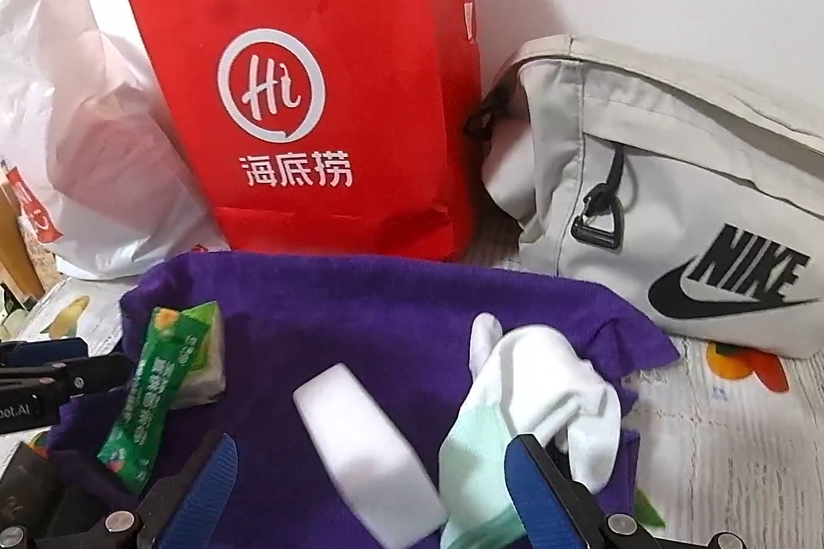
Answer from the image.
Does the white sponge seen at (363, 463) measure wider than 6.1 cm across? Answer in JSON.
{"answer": false}

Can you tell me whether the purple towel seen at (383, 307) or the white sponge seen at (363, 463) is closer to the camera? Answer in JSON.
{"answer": "white sponge"}

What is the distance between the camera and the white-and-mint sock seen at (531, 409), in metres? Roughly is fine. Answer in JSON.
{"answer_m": 0.17}

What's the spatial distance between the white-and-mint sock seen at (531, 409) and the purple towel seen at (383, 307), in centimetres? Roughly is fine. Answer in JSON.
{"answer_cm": 14}

